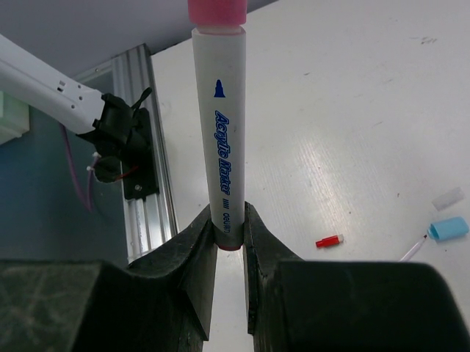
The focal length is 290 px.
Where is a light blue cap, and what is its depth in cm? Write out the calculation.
Pixel: (454, 227)
Edge pixels: (445, 220), (450, 238)
Span in pixels = √((450 - 445)² + (238 - 220)²) = 19 px
Real span ≈ 2.5 cm
Depth = focal length · real span / span in pixels = 290 · 2.5 / 19 = 38.2 cm
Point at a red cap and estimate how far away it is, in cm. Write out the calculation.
Pixel: (206, 12)
Edge pixels: (189, 12), (246, 12)
Span in pixels = 246 - 189 = 57 px
Real span ≈ 1.3 cm
Depth = focal length · real span / span in pixels = 290 · 1.3 / 57 = 6.6 cm
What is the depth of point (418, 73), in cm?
49.5
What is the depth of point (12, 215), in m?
0.624
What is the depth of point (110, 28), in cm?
64.9
